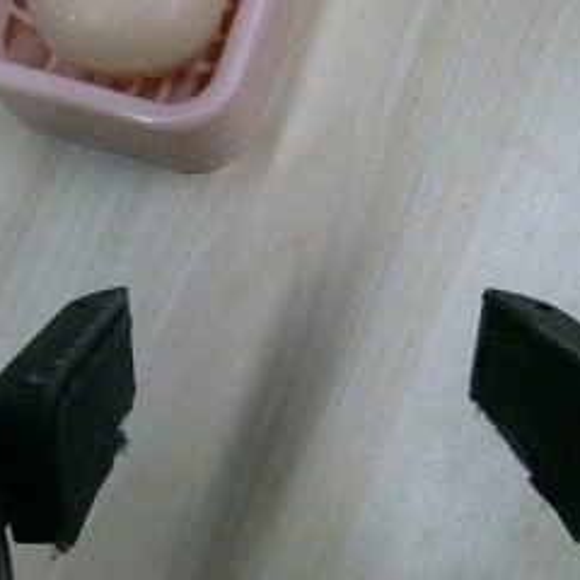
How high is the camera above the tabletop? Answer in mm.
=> The camera is at 163 mm.
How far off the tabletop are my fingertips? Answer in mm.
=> The tips are 49 mm up.
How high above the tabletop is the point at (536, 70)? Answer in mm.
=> Its height is 0 mm.
